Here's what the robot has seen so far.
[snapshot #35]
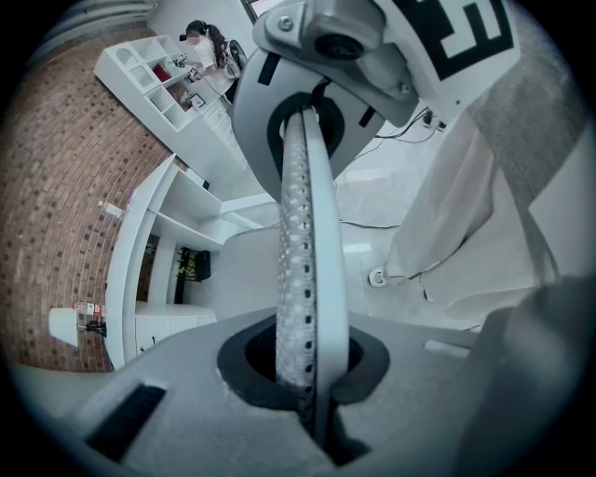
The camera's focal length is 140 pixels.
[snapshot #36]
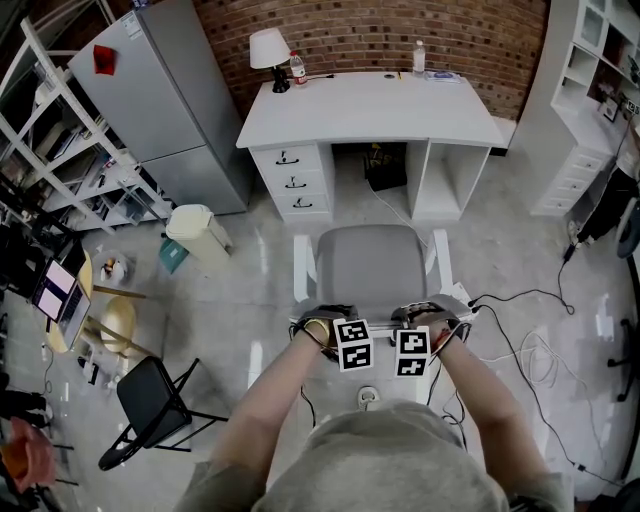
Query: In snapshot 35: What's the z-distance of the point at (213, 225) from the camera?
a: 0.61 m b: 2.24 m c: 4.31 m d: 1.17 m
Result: d
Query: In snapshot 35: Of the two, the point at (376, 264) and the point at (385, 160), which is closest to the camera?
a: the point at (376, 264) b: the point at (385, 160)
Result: a
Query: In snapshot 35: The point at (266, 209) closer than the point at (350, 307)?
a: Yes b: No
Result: b
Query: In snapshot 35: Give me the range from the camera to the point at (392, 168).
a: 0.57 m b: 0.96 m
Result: b
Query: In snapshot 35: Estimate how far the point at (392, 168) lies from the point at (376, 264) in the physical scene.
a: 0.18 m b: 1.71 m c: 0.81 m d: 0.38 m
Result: c
